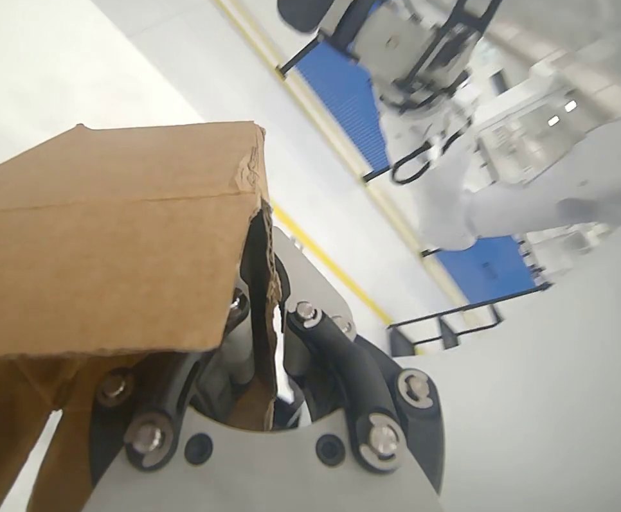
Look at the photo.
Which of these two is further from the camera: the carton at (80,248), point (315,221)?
point (315,221)

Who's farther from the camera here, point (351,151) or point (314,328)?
point (351,151)

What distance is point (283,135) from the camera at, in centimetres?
around 235 centimetres

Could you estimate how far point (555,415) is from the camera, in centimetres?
around 26 centimetres

